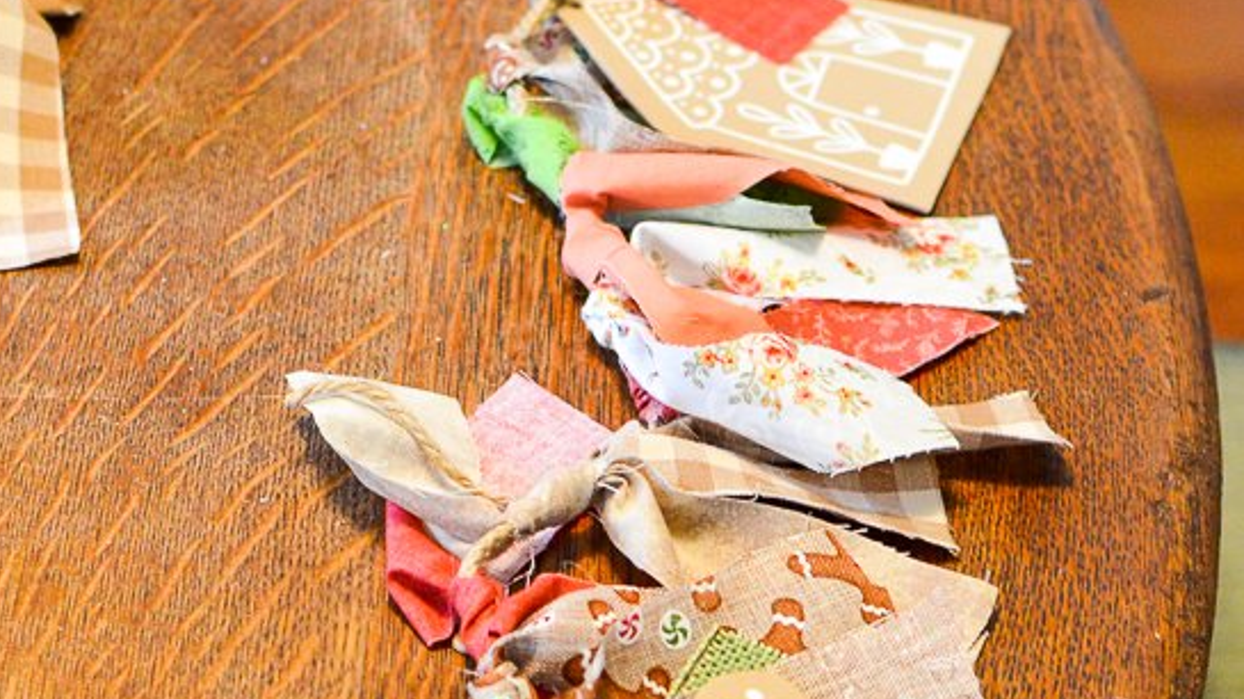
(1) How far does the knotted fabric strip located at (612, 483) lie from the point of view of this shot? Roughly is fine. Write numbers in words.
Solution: Thirty-one inches.
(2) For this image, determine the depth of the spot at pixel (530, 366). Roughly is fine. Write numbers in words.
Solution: Thirty-three inches.
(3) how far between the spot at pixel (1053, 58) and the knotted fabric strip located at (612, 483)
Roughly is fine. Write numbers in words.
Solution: Nine inches.
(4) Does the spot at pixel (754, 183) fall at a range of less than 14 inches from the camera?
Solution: No.
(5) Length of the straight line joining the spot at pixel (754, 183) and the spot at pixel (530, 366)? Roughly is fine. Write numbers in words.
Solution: Three inches.
